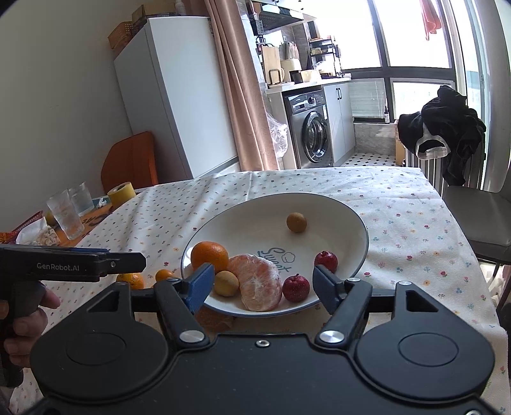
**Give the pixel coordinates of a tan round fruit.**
<296, 222>

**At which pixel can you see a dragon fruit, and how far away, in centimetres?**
I can't spot any dragon fruit.

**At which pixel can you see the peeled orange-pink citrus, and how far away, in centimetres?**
<259, 281>, 22.6 centimetres

